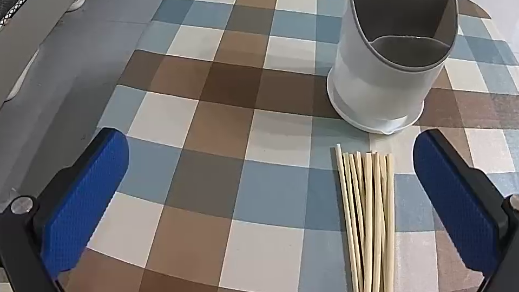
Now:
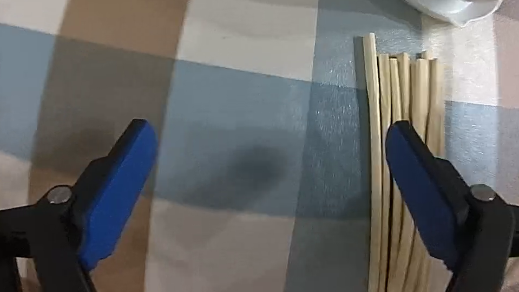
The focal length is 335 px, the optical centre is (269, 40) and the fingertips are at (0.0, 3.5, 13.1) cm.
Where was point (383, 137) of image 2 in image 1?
[349, 191]
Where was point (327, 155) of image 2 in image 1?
[319, 200]
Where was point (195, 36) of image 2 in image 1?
[252, 150]
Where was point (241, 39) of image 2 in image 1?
[274, 151]
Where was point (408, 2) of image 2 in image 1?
[360, 128]
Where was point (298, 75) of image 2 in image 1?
[302, 165]
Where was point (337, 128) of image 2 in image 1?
[324, 188]
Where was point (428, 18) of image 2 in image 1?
[372, 134]
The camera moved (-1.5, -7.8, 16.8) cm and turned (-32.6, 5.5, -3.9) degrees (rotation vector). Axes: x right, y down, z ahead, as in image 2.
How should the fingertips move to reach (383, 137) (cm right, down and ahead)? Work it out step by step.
Same point in image 1: (349, 191)
Lens distortion: too large to triangulate
Estimated depth ≈ 15.0 cm
Right of the camera ≈ 5.5 cm
Down from the camera ≈ 4.7 cm
From the fingertips = (right, down, depth) − fingertips = (5.5, 4.7, 15.0) − (0.0, 3.5, 13.1) = (5.5, 1.2, 1.9) cm
Is that point where the fingertips would close? no
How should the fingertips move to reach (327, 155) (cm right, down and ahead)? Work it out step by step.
Same point in image 1: (319, 200)
Lens distortion: too large to triangulate
Estimated depth ≈ 14.5 cm
Right of the camera ≈ 2.7 cm
Down from the camera ≈ 5.3 cm
From the fingertips = (right, down, depth) − fingertips = (2.7, 5.3, 14.5) − (0.0, 3.5, 13.1) = (2.7, 1.8, 1.4) cm
Is that point where the fingertips would close? no
